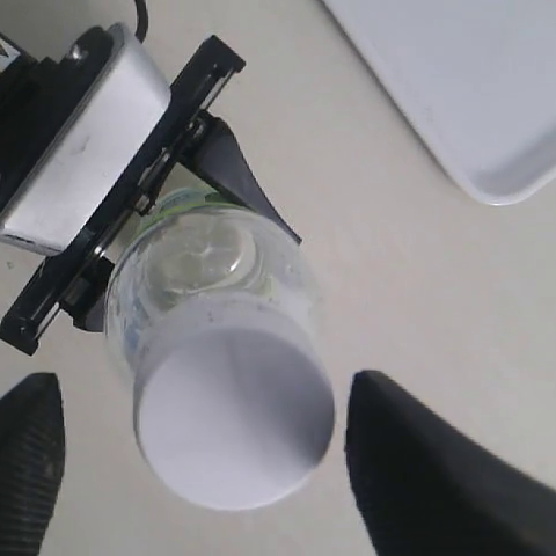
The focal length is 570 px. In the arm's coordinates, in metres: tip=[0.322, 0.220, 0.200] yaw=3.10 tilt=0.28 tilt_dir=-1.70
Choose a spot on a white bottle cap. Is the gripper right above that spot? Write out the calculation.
White bottle cap: pixel (234, 400)
Where the gripper would land: (208, 415)
Gap right in the image ≈ 0.004 m
Gap up in the image ≈ 0.006 m
Image right, in the arm's axes = (cos(yaw), sin(yaw)) = (cos(3.10), sin(3.10)) = (-0.999, 0.042)
Image up, in the arm's axes = (-sin(yaw), cos(yaw)) = (-0.042, -0.999)
Move = gap right × image right + gap up × image up = 0.004 × (-0.999, 0.042) + 0.006 × (-0.042, -0.999) = (-0.004, -0.006) m
New position = tip + move = (0.322, 0.220) + (-0.004, -0.006) = (0.318, 0.214) m
Length of the move = √((-0.004)² + (-0.006)²) = 0.007 m
Lined up (within 0.02 m)? 0.007 < 0.02, so yes
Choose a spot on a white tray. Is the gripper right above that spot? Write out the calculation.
White tray: pixel (476, 72)
Where the gripper would land: (208, 415)
Gap right in the image ≈ 0.176 m
Gap up in the image ≈ 0.130 m
Image right, in the arm's axes = (cos(yaw), sin(yaw)) = (cos(3.10), sin(3.10)) = (-0.999, 0.042)
Image up, in the arm's axes = (-sin(yaw), cos(yaw)) = (-0.042, -0.999)
Move = gap right × image right + gap up × image up = 0.176 × (-0.999, 0.042) + 0.130 × (-0.042, -0.999) = (-0.181, -0.122) m
New position = tip + move = (0.322, 0.220) + (-0.181, -0.122) = (0.141, 0.098) m
Length of the move = √((-0.181)² + (-0.122)²) = 0.218 m
Lined up (within 0.02 m)? 0.218 ≥ 0.02, so no
